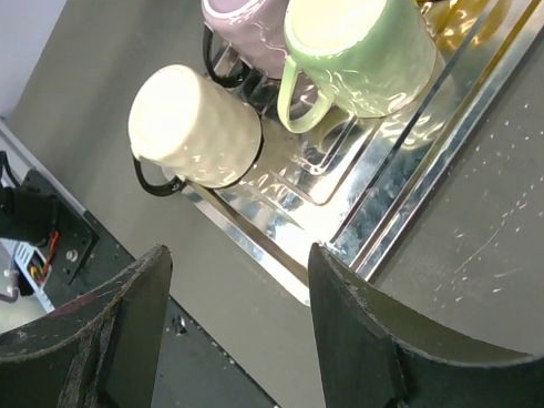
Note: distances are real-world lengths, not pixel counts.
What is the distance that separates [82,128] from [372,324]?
22.17 inches

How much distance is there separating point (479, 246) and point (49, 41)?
689 mm

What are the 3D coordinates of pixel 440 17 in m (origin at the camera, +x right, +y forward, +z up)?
(0.128, 0.331, 0.142)

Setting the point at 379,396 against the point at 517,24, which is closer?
the point at 379,396

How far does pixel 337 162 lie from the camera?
0.351 metres

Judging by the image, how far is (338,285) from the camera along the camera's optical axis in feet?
0.355

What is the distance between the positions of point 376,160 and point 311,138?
0.202ft

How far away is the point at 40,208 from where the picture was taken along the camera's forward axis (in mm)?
507

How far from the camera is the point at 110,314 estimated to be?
0.283 ft

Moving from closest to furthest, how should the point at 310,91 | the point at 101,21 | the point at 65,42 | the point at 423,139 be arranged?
the point at 423,139 → the point at 310,91 → the point at 101,21 → the point at 65,42

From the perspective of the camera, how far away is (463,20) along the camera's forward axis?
1.051 feet

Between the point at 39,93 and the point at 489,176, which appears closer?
the point at 489,176

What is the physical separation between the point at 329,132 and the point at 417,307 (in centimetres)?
15.2

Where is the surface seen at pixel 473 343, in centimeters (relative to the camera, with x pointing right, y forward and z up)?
(3.5, 7.6, -2.4)

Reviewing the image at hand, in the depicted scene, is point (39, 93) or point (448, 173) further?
point (39, 93)

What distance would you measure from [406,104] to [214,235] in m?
0.200

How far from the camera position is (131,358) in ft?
0.314

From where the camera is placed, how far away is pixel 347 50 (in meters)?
0.266

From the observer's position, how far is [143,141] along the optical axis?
1.155ft

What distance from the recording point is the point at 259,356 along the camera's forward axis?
352 millimetres

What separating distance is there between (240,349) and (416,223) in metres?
0.175

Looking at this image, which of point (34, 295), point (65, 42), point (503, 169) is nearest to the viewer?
point (503, 169)

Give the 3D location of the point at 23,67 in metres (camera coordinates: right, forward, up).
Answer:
(-0.420, 0.705, 0.232)
